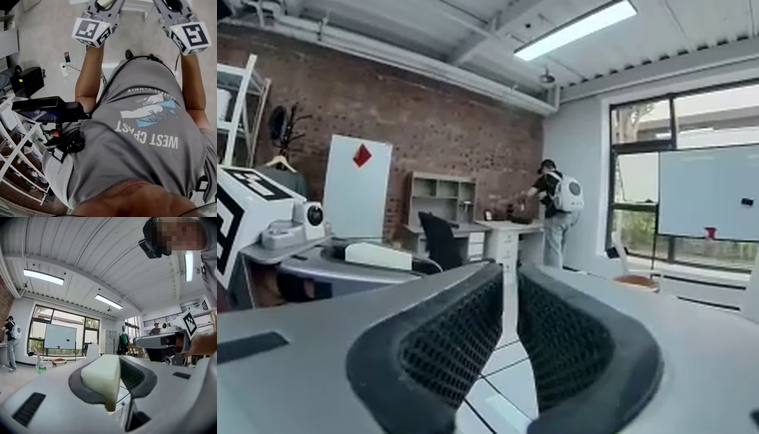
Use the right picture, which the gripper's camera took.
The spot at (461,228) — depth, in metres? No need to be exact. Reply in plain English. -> 3.1 meters, roughly.
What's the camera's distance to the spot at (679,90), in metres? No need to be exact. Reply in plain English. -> That's 2.4 meters.
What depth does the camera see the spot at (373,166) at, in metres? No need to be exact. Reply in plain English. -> Estimated at 2.1 meters.
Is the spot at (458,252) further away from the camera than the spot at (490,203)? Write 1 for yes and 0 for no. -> 0
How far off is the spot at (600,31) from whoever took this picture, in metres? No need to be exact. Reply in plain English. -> The camera is 1.9 meters from the spot at (600,31).
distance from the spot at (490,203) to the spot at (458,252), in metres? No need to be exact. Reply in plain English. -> About 1.9 meters, straight-line.
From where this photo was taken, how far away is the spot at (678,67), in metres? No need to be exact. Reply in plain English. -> The camera is 2.1 meters from the spot at (678,67).
